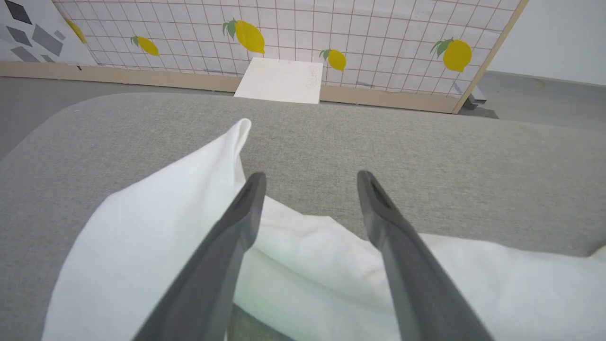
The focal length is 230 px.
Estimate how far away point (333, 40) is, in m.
0.639
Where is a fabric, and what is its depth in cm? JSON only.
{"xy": [141, 246], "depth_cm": 13.9}
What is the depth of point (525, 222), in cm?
15.8
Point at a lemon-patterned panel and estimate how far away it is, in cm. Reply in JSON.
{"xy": [331, 29], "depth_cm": 61.8}
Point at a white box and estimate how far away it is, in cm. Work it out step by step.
Location: (279, 81)
Edge pixels: (242, 77), (320, 84)
Size in pixels = sqrt((320 - 242)^2 + (84 - 77)^2) = 78 px
Real size: about 22.1 cm
Depth = focal length * real size / size in pixels = 230 * 22.1 / 78 = 65.2 cm
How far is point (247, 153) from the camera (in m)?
0.197
